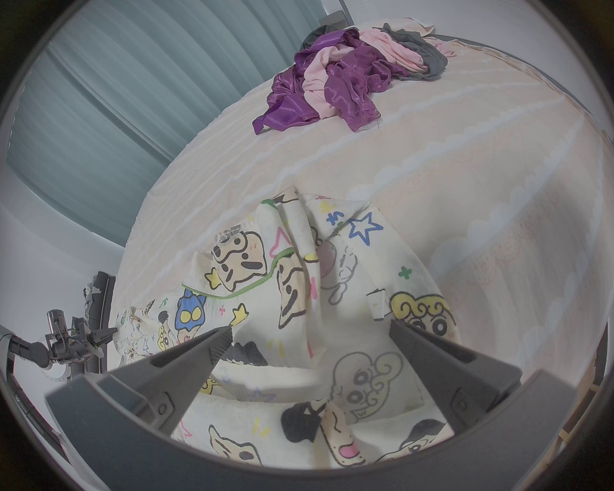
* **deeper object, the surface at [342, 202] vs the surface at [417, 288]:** the surface at [342, 202]
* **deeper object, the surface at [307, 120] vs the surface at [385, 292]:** the surface at [307, 120]
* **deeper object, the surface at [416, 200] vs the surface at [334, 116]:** the surface at [334, 116]
